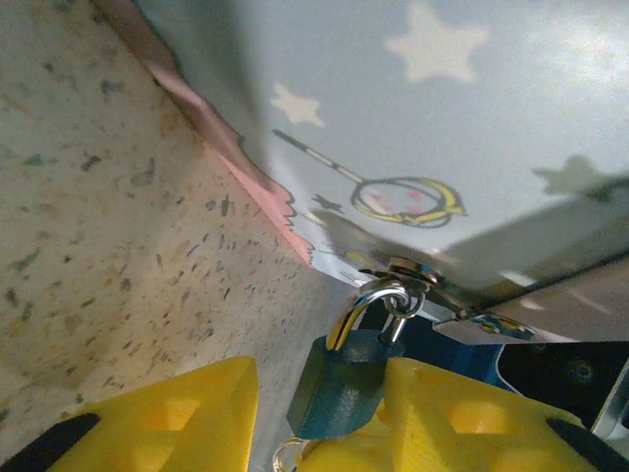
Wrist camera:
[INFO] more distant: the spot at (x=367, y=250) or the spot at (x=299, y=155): the spot at (x=367, y=250)
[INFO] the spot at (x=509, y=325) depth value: 0.09 m
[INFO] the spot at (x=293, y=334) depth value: 0.20 m
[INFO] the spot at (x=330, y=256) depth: 0.13 m
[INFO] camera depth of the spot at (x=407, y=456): 0.07 m
